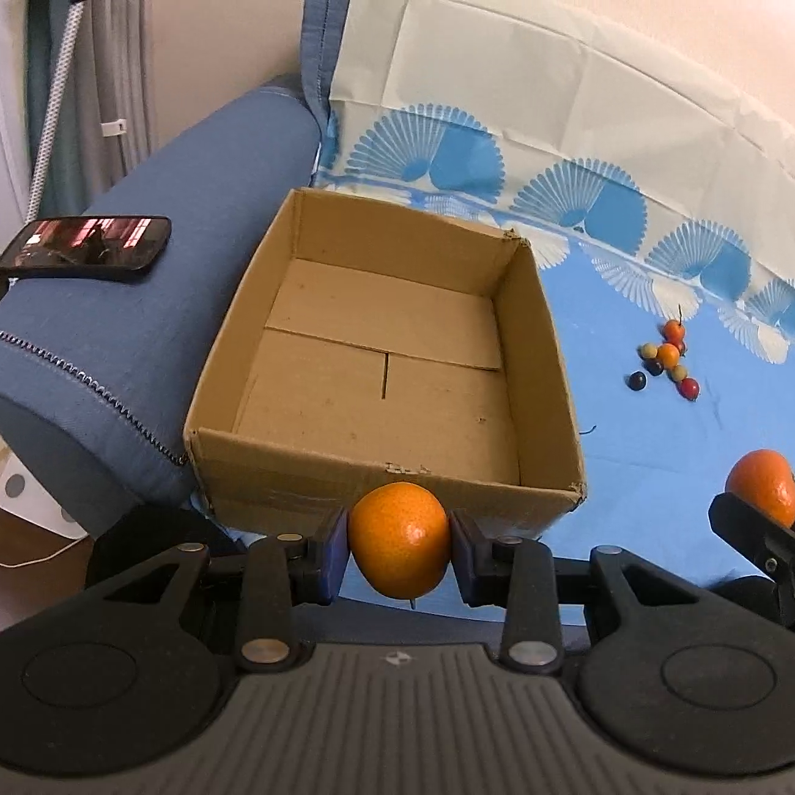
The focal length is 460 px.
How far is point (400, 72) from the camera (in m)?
0.580
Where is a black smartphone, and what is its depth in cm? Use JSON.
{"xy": [117, 246], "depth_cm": 29.5}
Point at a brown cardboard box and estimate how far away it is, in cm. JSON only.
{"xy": [385, 343], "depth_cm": 48.4}
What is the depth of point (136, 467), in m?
0.287
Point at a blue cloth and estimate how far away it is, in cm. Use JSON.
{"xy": [137, 340], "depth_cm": 29.1}
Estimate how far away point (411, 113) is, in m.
0.625
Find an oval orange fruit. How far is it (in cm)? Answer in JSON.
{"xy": [399, 525], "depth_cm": 13.0}
